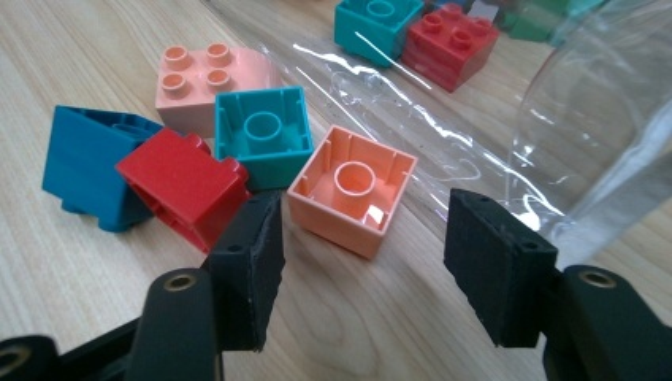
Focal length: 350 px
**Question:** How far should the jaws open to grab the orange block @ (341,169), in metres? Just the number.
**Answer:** 0.032

